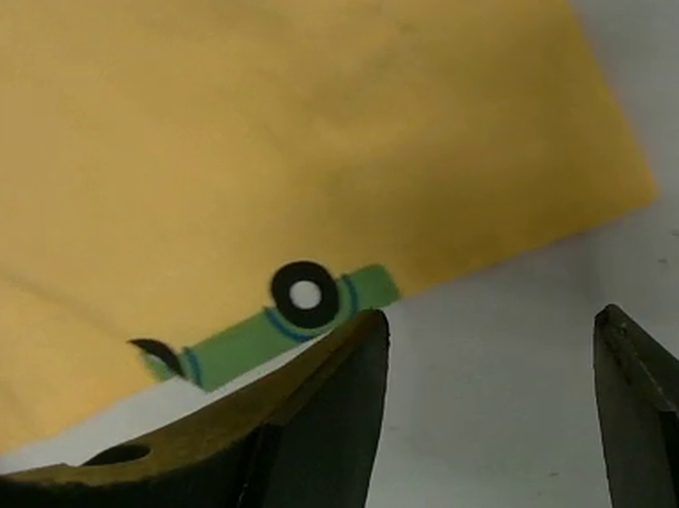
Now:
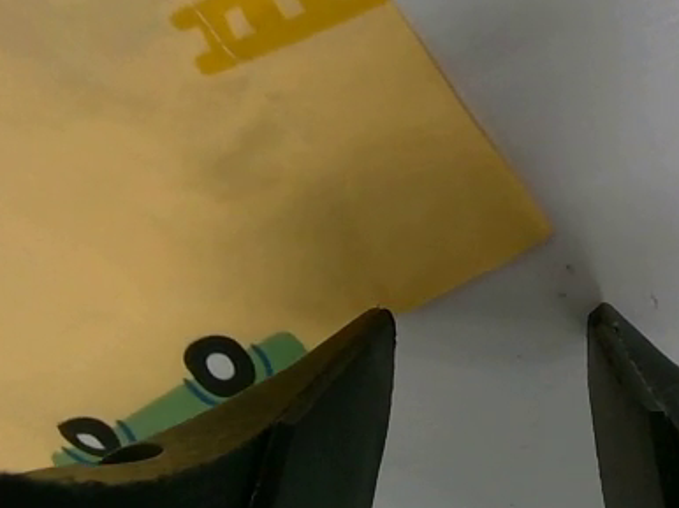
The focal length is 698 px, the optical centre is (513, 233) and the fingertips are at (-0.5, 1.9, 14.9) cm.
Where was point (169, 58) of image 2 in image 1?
out of view
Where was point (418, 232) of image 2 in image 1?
[526, 182]
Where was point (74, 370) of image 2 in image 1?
[164, 285]
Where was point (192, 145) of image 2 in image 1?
[318, 66]
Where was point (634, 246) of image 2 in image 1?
out of view
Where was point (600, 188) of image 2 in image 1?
out of view
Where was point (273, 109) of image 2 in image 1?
[403, 39]
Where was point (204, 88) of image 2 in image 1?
[339, 11]
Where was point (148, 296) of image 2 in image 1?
[248, 216]
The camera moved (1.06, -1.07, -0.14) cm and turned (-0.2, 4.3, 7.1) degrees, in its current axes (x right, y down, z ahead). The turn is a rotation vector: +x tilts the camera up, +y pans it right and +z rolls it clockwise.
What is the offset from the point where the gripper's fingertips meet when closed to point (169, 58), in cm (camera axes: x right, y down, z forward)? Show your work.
Same point in image 1: out of view, so can't triangulate
Depth ≈ 13.1 cm
Right of the camera = (x − centre x) × depth ÷ focal length = (169 − 513) × 13.1 ÷ 698 = -6.5 cm
Down from the camera = (y − centre y) × depth ÷ focal length = (58 − 233) × 13.1 ÷ 698 = -3.3 cm
Offset = (right, down, depth) − fingertips = (-6.5, -3.3, 13.1) − (-0.5, 1.9, 14.9) = (-6.0, -5.2, -1.8) cm
Between the fingers? no
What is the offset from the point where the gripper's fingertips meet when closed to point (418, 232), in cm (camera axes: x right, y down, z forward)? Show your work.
Same point in image 1: (526, 182)
Lens distortion: small
Corrected for the turn = (526, 182) rotated by (0.2, -4.3, -7.1) degrees = (467, 181)
Parallax in y = 181 − 232 = -51 px
Pixels from centre = 181 − 233 = -52 px
Depth = (focal length × move down − pixels from centre × move ahead) ÷ parallax = (698 × (-1.07) − (-52) × (-0.14)) ÷ (-51) = (-746.86 − 7.28) ÷ (-51) = -754.14 ÷ (-51) = 14.8 cm
Right of the camera = (x − centre x) × depth ÷ focal length = (418 − 513) × 14.8 ÷ 698 = -2.0 cm
Down from the camera = (y − centre y) × depth ÷ focal length = (232 − 233) × 14.8 ÷ 698 = 0.0 cm
Offset = (right, down, depth) − fingertips = (-2.0, 0.0, 14.8) − (-0.5, 1.9, 14.9) = (-1.5, -1.9, -0.1) cm
Between the fingers? maybe
